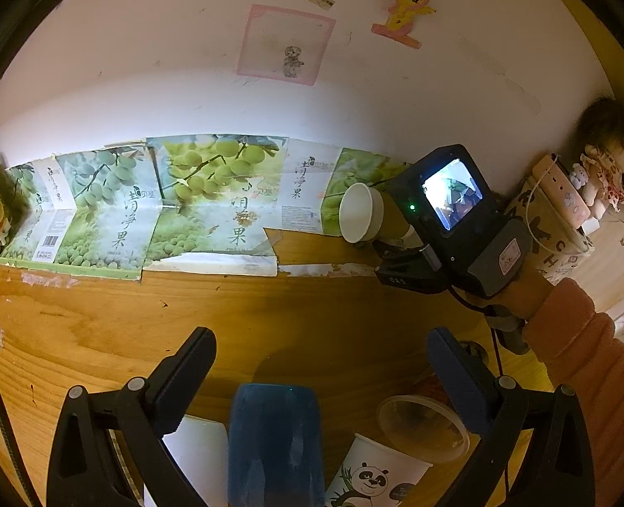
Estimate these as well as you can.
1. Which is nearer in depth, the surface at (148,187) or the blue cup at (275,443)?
The blue cup at (275,443).
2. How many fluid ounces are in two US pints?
Two US pints contain 32 US fluid ounces.
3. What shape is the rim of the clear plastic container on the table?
Its rim is round.
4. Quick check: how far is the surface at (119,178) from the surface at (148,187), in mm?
~44 millimetres.
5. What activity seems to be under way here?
Someone seems to be using a hand-held gripper device to handle paper cups on a table.
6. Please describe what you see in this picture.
Black gripper jaws reach over a wooden table with cups and a clear container, while a person's hand at the right holds a black device with a lit screen near a wall lined with leafy green printed sheets.
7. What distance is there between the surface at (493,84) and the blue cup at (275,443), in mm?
~395 millimetres.
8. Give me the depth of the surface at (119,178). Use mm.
~236 millimetres.
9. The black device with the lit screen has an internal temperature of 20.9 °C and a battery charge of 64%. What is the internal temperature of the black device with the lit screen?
Its internal temperature is 20.9 °C.
